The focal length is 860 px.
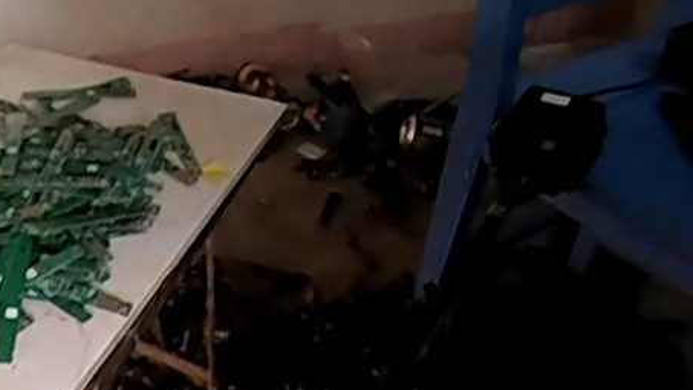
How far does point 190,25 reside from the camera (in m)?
1.500

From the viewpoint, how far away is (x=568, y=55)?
135.6 cm

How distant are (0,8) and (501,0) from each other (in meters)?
0.889

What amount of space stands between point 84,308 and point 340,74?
0.935m

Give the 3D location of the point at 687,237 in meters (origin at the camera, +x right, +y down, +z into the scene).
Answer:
(0.261, 0.034, 0.680)

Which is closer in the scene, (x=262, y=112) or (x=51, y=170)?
(x=51, y=170)

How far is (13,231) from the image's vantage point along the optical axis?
0.541 m

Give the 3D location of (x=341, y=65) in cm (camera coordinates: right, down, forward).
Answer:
(-1.0, -20.9, 141.2)

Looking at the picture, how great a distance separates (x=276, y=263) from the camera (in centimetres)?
116.8

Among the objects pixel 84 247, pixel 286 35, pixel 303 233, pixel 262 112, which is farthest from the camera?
pixel 286 35

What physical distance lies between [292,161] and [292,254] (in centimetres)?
20.3

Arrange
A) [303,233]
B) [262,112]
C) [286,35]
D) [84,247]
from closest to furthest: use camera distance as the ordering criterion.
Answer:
[84,247], [262,112], [303,233], [286,35]

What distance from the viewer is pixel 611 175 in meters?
0.711

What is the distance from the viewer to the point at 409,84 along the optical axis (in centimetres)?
131.4

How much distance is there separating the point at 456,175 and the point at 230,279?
38.9 centimetres

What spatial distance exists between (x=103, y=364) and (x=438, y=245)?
475 millimetres

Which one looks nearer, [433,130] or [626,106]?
[626,106]

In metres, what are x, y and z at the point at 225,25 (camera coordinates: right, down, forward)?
(-0.199, -0.276, 1.415)

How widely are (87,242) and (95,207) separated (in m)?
0.035

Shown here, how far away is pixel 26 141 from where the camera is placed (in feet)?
2.049

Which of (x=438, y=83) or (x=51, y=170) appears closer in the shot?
(x=51, y=170)

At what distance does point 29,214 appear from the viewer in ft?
1.836

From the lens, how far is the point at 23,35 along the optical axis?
1372 millimetres
